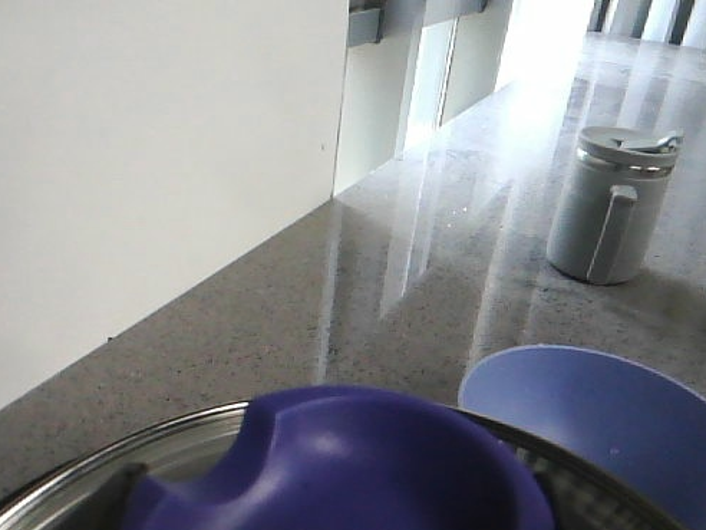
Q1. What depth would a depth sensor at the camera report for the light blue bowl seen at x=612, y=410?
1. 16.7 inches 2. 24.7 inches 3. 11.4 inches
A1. 1. 16.7 inches

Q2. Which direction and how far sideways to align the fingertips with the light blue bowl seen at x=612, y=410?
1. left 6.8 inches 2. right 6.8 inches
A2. 2. right 6.8 inches

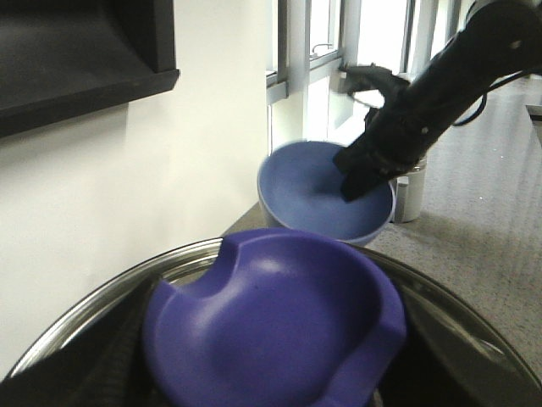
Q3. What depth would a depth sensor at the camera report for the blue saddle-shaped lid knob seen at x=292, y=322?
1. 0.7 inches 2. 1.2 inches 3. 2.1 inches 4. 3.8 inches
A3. 4. 3.8 inches

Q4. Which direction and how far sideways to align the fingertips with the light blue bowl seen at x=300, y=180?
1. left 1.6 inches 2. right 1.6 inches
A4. 2. right 1.6 inches

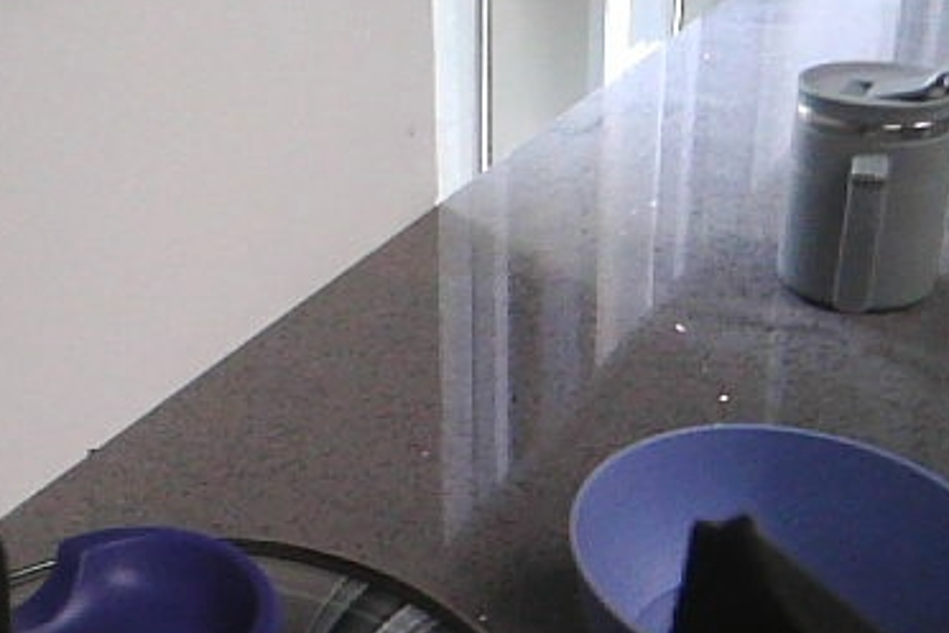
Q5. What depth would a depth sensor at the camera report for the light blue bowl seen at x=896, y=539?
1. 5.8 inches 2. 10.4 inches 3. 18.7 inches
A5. 3. 18.7 inches

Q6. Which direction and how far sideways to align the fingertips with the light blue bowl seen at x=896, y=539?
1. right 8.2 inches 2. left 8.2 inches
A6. 1. right 8.2 inches

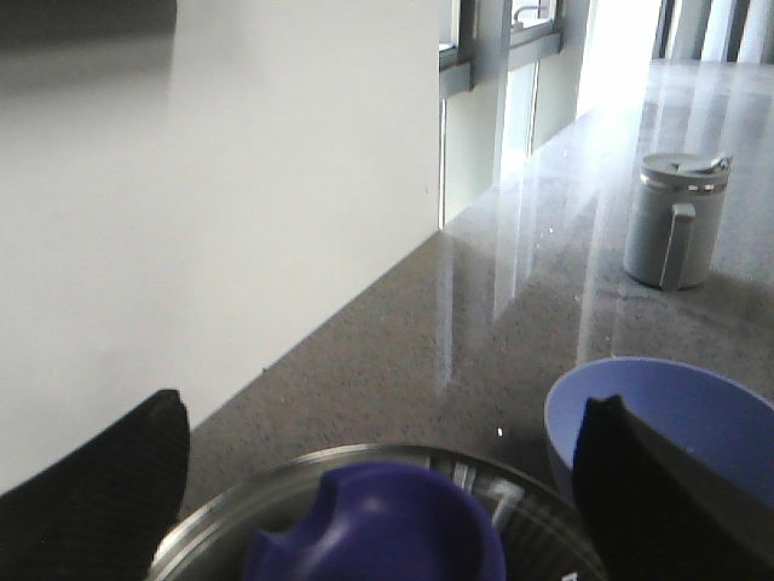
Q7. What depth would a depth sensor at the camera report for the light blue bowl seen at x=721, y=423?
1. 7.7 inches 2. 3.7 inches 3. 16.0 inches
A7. 3. 16.0 inches

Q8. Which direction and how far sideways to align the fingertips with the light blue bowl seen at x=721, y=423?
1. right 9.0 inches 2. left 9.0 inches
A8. 1. right 9.0 inches

